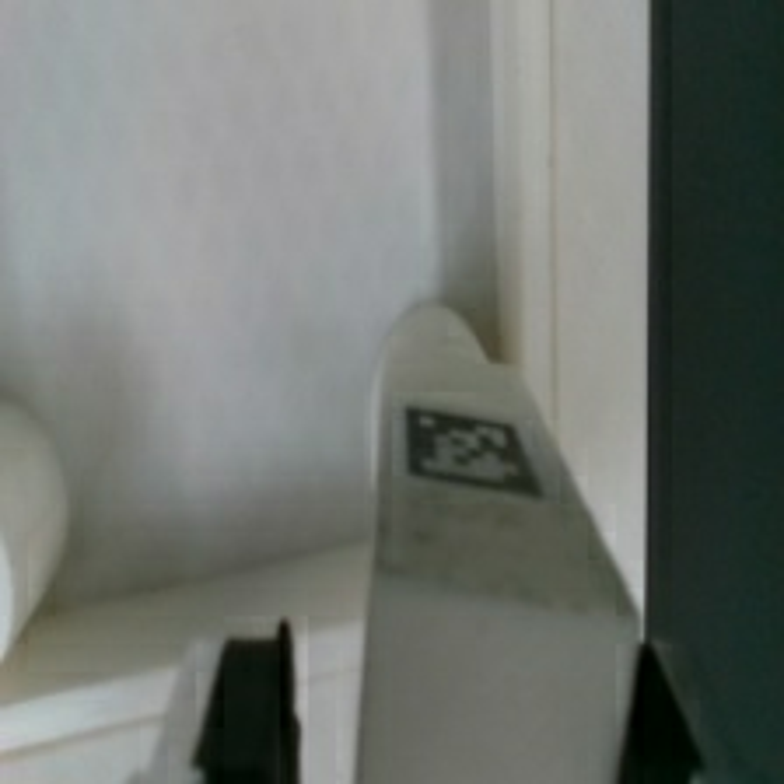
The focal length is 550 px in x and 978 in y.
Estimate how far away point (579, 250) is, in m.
0.12
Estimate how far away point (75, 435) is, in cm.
14.4
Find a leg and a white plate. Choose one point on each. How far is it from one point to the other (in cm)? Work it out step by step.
Leg: at (484, 544), depth ≈ 6.6 cm
White plate: at (26, 516), depth ≈ 13.0 cm
Gap across the image ≈ 9.8 cm
Depth gap = 13.0 − 6.6 = 6.4 cm
Straight-line distance = √(gap across the image² + depth gap²) = √(9.8² + 6.4²) = 11.7 cm
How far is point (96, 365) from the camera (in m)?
0.14
